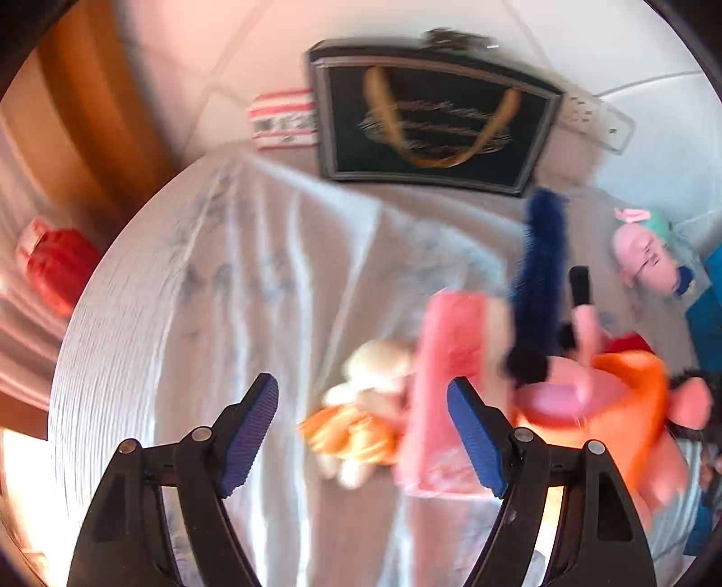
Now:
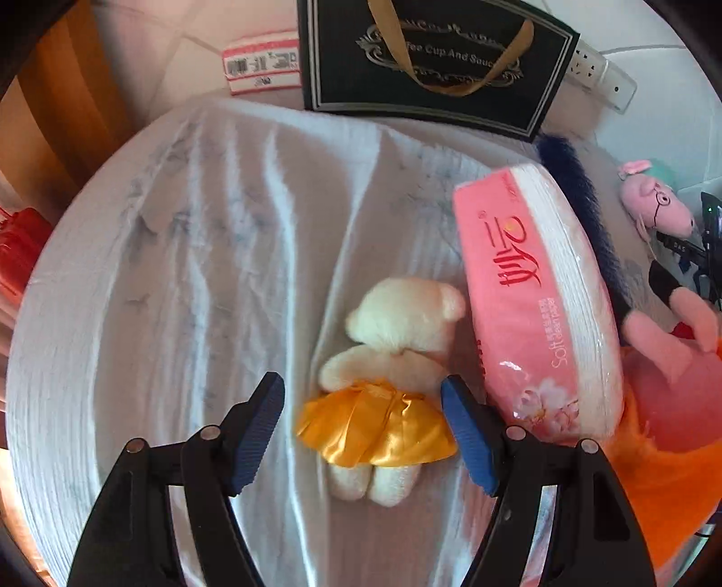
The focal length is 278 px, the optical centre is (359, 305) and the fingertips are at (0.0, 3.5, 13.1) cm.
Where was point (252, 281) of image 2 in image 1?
[279, 330]
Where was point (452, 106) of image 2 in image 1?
[444, 172]
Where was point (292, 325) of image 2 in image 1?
[305, 365]
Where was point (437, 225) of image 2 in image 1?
[414, 291]
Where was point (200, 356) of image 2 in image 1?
[241, 380]
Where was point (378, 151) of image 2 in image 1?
[374, 227]
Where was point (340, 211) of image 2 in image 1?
[342, 279]
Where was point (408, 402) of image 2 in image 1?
[369, 421]
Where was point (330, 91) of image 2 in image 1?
[343, 160]
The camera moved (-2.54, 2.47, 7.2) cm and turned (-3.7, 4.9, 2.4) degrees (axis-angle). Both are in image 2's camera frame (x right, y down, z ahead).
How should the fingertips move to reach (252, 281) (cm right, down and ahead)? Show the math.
Match in image 1: (279, 330)
Lens distortion: too large to triangulate
Depth ~ 16.1 cm
Right of the camera ~ -6.6 cm
Down from the camera ~ -1.5 cm
Offset = (right, down, depth) - fingertips = (-6.6, -1.5, 16.1) - (0.0, 3.5, 13.1) = (-6.6, -5.0, 3.0) cm
Is that point where the fingertips would close? no
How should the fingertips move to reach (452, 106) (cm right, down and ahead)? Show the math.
Match in image 1: (444, 172)
Lens distortion: too large to triangulate
Depth ~ 21.6 cm
Right of the camera ~ 9.4 cm
Down from the camera ~ -20.2 cm
Offset = (right, down, depth) - fingertips = (9.4, -20.2, 21.6) - (0.0, 3.5, 13.1) = (9.4, -23.7, 8.5) cm
Is that point where the fingertips would close? no
